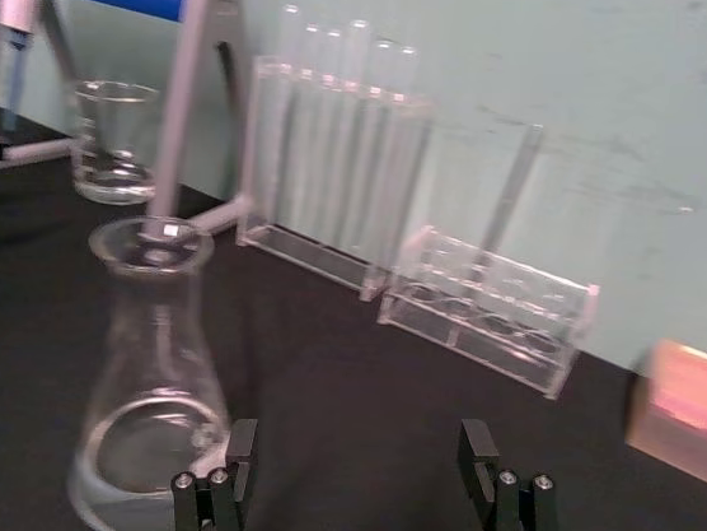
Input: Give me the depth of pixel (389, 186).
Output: About 48.5 centimeters.
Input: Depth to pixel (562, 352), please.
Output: About 41.2 centimeters.
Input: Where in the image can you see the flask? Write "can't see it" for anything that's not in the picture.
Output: (148, 366)
